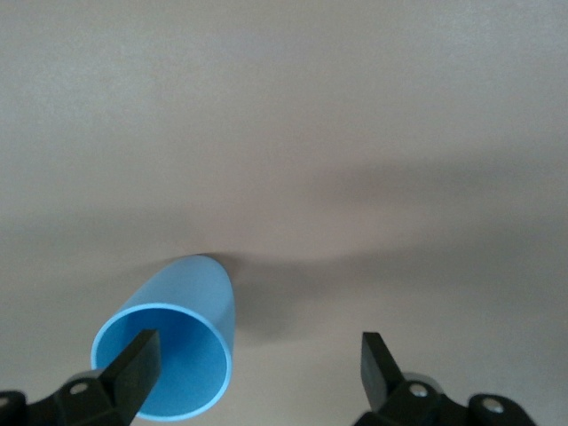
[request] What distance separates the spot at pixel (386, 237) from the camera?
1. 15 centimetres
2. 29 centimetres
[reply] 2
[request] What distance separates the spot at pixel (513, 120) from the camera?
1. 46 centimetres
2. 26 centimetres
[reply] 2
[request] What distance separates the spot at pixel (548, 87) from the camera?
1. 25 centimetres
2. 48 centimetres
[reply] 1
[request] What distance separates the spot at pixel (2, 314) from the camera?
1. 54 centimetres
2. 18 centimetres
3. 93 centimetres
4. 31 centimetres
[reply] 4
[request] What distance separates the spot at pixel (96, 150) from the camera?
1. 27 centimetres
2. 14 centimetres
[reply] 1
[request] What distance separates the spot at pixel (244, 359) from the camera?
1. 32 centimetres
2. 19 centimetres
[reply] 1
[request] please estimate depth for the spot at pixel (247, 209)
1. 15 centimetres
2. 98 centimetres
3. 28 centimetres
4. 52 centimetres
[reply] 3
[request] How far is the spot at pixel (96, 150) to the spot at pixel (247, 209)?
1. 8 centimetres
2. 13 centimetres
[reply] 2
